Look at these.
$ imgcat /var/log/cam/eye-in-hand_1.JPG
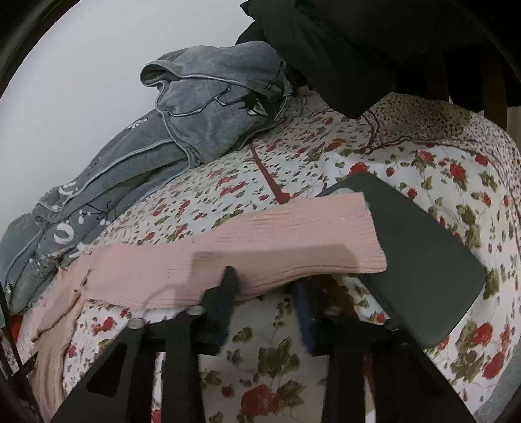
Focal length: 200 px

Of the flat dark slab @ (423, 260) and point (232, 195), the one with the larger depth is point (232, 195).
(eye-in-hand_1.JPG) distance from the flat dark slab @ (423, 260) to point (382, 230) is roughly 3.7 cm
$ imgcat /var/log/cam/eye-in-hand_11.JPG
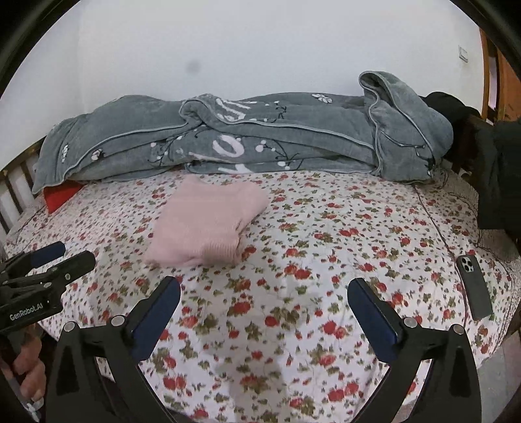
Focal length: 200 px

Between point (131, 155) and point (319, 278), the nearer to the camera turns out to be point (319, 278).
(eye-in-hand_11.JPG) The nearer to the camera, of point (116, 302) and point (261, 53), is point (116, 302).
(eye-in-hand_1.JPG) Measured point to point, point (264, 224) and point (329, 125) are 26.2 cm apart.
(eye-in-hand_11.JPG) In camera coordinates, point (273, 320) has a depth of 23.3 cm.
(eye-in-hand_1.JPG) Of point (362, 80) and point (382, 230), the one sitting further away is point (362, 80).
